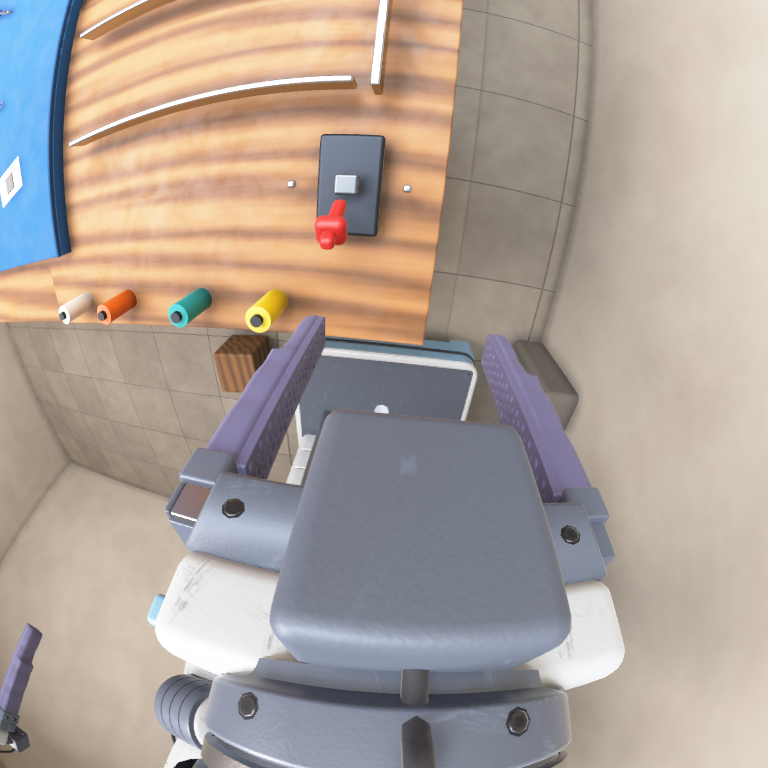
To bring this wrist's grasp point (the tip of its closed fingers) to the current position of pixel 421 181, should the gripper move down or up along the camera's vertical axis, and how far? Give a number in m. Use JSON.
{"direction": "up", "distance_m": 0.171}

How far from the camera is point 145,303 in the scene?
0.364m

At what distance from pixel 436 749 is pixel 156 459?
7.126 ft

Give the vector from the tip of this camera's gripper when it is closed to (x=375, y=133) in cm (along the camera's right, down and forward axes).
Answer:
(-1.9, -21.4, 8.9)

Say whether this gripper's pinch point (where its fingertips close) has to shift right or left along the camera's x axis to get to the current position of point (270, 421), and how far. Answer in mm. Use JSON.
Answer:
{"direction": "left", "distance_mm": 45}

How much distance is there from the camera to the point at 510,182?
83.0 centimetres

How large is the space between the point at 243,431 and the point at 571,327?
1.023 metres

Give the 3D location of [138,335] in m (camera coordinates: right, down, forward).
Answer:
(-1.083, -0.214, 1.197)

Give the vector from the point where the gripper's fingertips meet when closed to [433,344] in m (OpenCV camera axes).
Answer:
(0.145, -0.102, 0.881)

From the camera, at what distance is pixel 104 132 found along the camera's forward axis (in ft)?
0.674

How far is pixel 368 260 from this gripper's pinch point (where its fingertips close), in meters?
0.194

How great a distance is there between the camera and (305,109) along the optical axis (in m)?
0.242

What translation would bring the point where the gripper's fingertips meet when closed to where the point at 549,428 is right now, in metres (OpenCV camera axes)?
(0.044, 0.037, -0.066)

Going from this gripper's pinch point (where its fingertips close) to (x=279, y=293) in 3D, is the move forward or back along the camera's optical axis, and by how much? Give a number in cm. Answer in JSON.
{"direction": "forward", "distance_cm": 17.8}

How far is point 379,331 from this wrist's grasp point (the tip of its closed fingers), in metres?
0.209

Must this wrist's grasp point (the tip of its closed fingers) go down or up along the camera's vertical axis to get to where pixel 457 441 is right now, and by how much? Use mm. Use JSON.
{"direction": "down", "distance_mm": 31}

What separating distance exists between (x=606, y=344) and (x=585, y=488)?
2.674 feet

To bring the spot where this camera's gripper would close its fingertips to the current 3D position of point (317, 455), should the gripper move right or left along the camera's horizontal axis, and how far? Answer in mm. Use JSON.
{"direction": "left", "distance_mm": 20}

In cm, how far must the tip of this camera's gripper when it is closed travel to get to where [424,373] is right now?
80.1

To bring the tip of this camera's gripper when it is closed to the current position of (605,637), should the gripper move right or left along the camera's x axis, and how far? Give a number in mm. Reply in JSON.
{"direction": "right", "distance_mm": 27}
